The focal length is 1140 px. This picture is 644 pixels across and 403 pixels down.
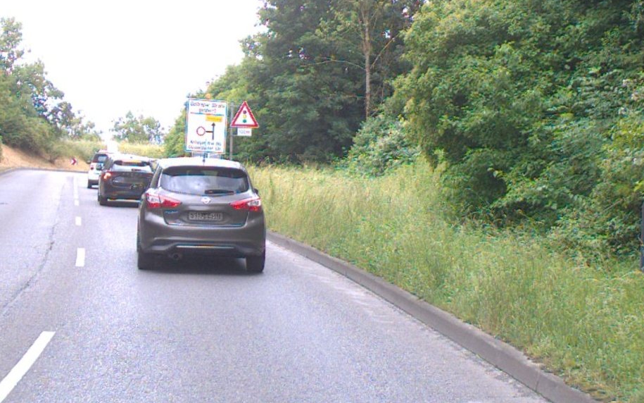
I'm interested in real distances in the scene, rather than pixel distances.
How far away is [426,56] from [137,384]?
11325 millimetres

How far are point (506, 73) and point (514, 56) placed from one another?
1.25ft

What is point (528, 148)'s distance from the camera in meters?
17.3

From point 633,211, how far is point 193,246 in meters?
5.69

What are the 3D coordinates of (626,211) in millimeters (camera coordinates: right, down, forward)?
(3781, 109, 14140)

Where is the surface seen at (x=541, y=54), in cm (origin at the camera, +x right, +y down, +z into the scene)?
(344, -219, 1771)

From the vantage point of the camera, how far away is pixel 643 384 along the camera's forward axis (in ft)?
22.4

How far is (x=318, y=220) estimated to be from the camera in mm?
19949

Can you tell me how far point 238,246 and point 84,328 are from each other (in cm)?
503

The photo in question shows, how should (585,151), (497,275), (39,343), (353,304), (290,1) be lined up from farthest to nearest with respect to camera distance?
1. (290,1)
2. (585,151)
3. (353,304)
4. (497,275)
5. (39,343)

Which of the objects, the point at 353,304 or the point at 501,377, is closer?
the point at 501,377

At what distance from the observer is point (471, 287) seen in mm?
11054

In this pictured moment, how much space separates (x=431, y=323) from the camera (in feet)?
36.8

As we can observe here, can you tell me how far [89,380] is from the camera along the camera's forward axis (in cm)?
795

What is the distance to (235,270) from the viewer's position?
16226 millimetres

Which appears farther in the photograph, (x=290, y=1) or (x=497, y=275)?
(x=290, y=1)

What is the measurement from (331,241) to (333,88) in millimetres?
37086

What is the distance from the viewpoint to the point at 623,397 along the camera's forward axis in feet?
22.8

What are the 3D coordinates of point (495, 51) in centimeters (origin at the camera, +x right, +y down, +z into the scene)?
(275, -228, 1800)

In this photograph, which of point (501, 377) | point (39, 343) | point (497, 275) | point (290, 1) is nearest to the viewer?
point (501, 377)

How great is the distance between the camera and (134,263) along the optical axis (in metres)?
16.6

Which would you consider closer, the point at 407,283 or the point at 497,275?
the point at 497,275

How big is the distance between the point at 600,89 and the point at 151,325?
989cm
